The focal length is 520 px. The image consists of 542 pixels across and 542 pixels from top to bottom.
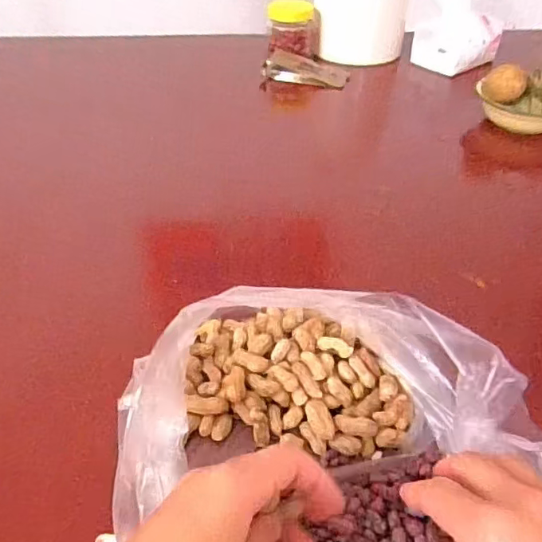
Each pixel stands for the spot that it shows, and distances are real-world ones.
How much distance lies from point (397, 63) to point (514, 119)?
0.29 metres

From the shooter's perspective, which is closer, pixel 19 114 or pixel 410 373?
pixel 410 373

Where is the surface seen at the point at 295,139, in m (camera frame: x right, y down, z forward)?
(0.044, -0.239, 0.958)

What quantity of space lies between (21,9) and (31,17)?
0.105 ft

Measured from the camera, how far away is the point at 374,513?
306 mm

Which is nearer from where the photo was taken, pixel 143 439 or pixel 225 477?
pixel 225 477

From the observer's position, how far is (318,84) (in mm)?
821

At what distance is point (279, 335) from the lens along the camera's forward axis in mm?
390

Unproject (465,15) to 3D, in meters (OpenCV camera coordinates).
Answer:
(0.309, -0.407, 0.836)

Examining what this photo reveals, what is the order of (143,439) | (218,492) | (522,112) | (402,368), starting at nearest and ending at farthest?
1. (218,492)
2. (143,439)
3. (402,368)
4. (522,112)

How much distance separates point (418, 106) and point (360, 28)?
0.719 ft

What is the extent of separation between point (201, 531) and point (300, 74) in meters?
0.74

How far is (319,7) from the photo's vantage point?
34.39 inches

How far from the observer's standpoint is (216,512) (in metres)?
0.22

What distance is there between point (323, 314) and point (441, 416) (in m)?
0.11

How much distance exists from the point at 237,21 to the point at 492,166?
92.7cm

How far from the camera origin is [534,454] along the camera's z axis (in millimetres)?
288

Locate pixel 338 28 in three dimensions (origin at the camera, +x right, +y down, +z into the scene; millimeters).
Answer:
(112, -403, 871)

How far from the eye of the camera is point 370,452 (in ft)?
1.13

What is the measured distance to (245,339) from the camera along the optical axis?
15.57 inches

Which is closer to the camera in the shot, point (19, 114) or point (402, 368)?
point (402, 368)

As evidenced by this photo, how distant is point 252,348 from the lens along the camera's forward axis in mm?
388

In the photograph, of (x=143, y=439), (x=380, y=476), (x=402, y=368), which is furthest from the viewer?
(x=402, y=368)
